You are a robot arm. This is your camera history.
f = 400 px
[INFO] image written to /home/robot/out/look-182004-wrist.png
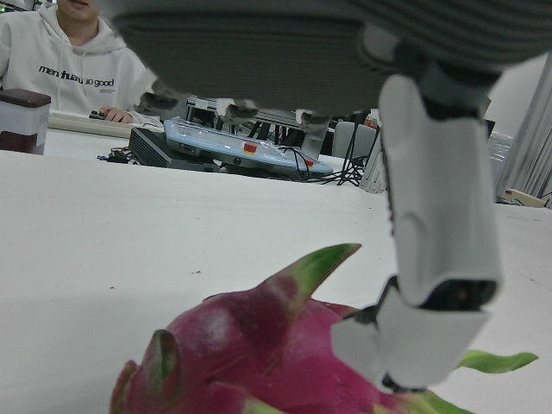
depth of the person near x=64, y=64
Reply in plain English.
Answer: Roughly 132.5 cm from the viewpoint.
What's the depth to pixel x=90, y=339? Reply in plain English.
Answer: 26.8 cm from the camera.
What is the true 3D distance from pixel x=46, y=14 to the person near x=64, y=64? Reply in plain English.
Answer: It's about 18.1 cm.
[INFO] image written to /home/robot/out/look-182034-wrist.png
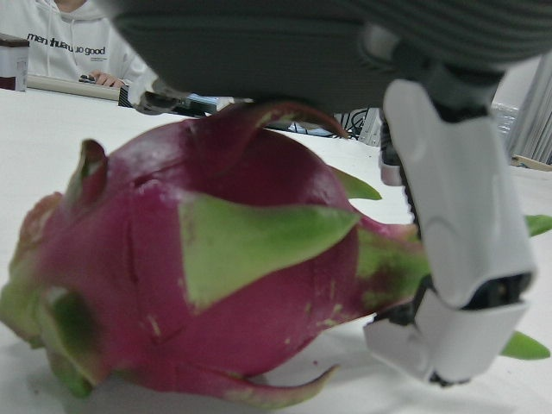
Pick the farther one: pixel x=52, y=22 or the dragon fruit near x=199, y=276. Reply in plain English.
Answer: The more distant is pixel x=52, y=22.
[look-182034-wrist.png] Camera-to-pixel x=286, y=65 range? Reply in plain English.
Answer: Roughly 9.8 cm from the viewpoint.
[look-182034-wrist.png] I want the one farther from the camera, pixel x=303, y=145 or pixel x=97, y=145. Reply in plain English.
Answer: Pixel x=303, y=145 is the farther one.
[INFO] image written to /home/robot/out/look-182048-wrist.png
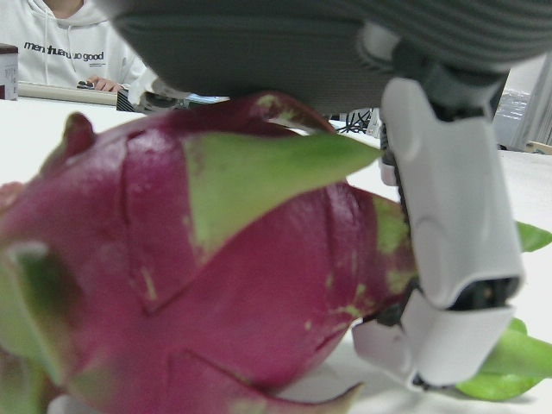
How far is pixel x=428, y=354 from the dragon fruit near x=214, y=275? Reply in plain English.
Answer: About 5.0 cm.
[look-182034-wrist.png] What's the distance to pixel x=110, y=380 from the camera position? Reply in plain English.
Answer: Estimated at 14.9 cm.
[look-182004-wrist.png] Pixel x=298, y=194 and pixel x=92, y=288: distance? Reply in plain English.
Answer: The distance is about 47.9 cm.
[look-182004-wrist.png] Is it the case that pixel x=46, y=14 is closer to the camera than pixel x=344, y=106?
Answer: no
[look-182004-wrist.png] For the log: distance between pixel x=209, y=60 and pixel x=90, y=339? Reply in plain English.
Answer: approx 24.2 cm
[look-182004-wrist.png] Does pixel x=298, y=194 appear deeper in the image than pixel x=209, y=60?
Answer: yes
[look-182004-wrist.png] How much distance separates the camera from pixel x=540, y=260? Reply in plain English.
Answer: I'd estimate 82.7 cm.
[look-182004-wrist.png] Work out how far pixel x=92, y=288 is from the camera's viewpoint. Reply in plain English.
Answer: Estimated at 31.9 cm.
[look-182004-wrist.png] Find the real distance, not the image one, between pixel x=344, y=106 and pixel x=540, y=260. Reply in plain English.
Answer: Roughly 90.4 cm in a straight line.
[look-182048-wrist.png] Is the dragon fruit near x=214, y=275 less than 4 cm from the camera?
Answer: no
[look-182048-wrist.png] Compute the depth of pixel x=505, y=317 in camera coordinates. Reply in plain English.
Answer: Close to 8.4 cm.
